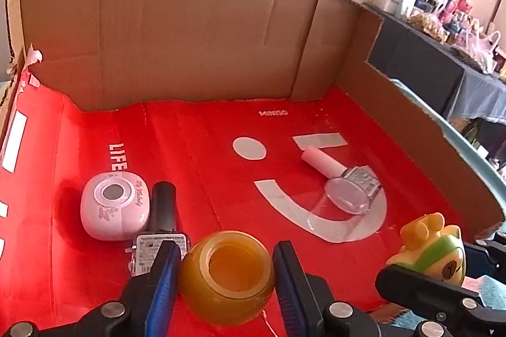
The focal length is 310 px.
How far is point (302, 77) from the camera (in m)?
0.347
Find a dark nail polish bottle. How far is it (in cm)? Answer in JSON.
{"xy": [163, 232], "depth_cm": 18.2}
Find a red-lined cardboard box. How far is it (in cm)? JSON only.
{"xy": [177, 132], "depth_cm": 27.9}
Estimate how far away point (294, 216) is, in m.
0.235
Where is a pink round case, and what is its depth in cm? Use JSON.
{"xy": [114, 204], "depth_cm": 18.4}
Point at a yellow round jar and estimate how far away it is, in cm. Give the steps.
Pixel: (226, 278)
Opposite edges: (184, 259), (269, 296)
Span in pixels = sqrt((269 - 184)^2 + (296 - 259)^2) = 93 px
Physical span: about 3.3 cm
Depth = focal length * physical span / span in pixels = 310 * 3.3 / 93 = 11.0 cm
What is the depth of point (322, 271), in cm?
20.3
